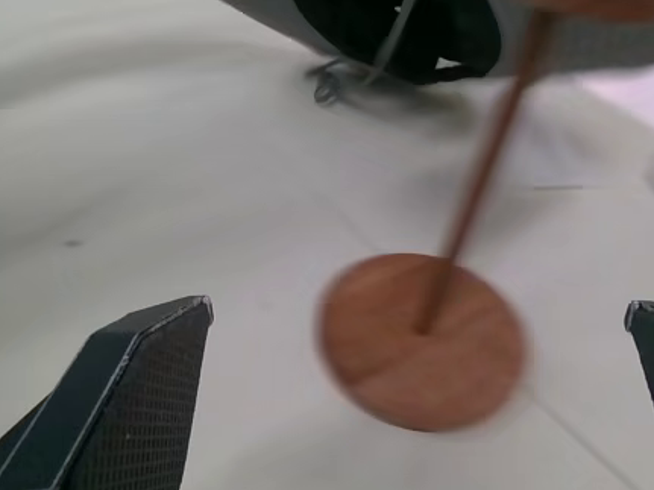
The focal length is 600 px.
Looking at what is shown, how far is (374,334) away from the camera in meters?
0.346

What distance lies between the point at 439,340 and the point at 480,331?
0.091 ft

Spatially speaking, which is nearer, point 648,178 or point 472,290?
point 472,290

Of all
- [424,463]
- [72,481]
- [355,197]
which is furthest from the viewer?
[355,197]

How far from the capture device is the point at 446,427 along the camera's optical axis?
0.306 meters

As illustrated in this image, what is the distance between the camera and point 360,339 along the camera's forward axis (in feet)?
1.126

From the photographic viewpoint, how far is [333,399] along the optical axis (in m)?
0.319

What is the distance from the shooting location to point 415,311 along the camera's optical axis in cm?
36.2

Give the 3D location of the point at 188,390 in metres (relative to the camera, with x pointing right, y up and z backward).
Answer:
(-0.021, -0.022, -0.089)

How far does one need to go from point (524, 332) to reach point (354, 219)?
0.139m

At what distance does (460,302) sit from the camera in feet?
1.215

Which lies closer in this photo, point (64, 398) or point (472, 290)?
point (64, 398)

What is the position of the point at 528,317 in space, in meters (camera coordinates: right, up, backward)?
(0.129, -0.047, -0.379)

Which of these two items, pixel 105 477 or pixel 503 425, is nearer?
pixel 105 477

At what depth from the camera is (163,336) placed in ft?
0.263

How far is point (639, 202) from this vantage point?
0.497m

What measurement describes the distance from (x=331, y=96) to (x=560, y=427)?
1.116ft

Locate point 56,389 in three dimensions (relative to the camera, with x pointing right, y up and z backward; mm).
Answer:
(-31, -17, -68)

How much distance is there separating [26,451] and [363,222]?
14.60 inches

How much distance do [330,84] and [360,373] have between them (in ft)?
1.020

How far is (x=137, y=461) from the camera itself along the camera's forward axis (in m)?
0.070

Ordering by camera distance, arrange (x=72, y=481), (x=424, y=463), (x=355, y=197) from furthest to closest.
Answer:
(x=355, y=197) > (x=424, y=463) > (x=72, y=481)

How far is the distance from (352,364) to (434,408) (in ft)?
0.165
